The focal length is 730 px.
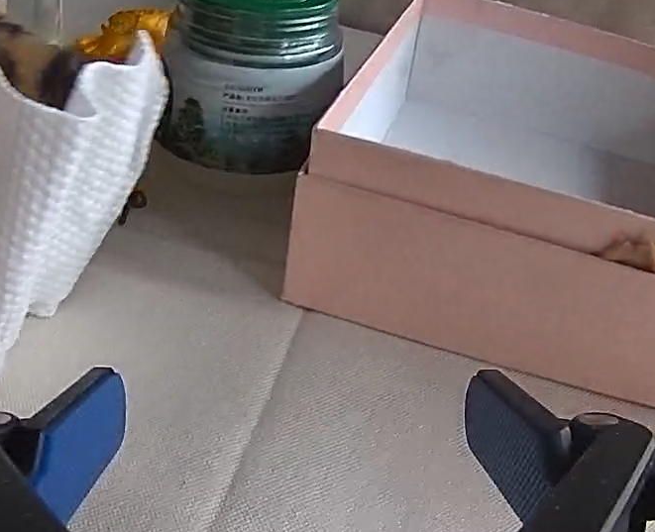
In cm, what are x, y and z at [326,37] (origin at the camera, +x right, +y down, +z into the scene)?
(0.0, -8.9, 27.9)

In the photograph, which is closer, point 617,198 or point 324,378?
point 324,378

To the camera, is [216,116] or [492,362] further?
[216,116]

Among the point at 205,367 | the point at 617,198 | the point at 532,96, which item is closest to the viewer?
the point at 205,367

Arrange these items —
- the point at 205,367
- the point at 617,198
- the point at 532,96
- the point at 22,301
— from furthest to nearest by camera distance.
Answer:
the point at 532,96 → the point at 617,198 → the point at 205,367 → the point at 22,301

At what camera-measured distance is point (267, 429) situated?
0.692ft

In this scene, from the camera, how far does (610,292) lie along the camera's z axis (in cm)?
21.6

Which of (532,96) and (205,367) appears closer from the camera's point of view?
(205,367)

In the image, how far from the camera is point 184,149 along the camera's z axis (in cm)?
28.9

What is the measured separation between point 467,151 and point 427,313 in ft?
0.484

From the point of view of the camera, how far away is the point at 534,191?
20.9 centimetres

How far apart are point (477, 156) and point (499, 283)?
0.147 meters

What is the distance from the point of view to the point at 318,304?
0.251m

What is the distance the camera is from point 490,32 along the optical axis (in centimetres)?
36.9

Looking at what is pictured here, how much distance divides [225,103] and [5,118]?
0.376ft

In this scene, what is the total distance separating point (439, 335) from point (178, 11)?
16.1 cm

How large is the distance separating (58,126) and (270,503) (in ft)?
0.366

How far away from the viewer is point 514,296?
226 mm

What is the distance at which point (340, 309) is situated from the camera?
0.249 metres

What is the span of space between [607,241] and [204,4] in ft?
0.554

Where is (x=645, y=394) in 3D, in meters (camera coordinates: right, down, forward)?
(0.107, 0.045, 0.231)

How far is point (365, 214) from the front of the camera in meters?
0.227

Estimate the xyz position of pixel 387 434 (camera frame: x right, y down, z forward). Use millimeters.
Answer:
(18, 50, 215)
